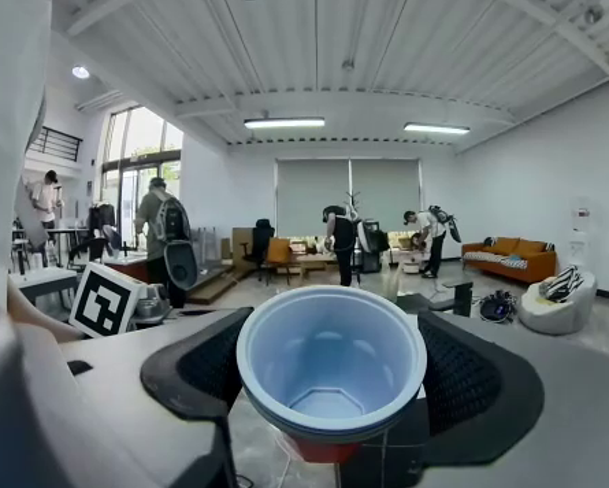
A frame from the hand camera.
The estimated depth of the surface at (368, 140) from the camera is 4.19 m.
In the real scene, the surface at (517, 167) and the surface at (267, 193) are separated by 5.09 m, point to point.
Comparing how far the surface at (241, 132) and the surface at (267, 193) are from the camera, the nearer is the surface at (241, 132).
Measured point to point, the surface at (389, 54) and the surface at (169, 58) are 2.43 m apart.
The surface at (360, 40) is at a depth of 1.38 m.
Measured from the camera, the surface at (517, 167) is 2.31 m away.
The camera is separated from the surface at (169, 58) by 1.54 m.
